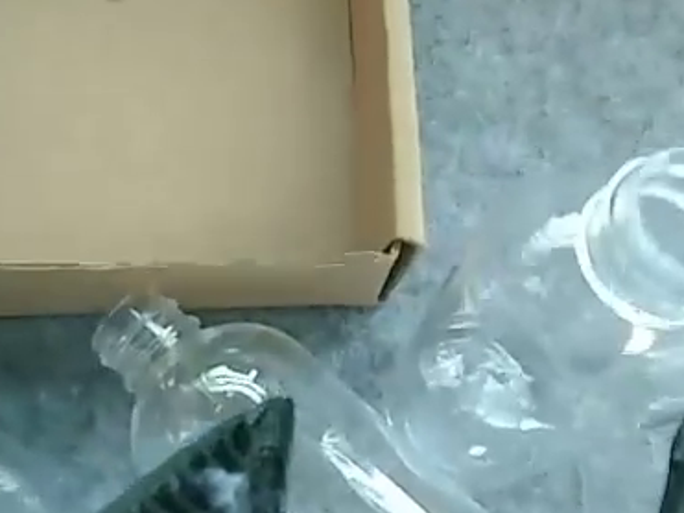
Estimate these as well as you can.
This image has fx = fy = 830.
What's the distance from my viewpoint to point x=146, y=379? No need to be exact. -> 18 centimeters
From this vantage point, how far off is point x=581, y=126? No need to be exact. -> 23 centimeters
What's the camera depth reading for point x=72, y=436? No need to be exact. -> 19 centimeters
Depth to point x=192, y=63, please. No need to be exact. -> 22 centimeters
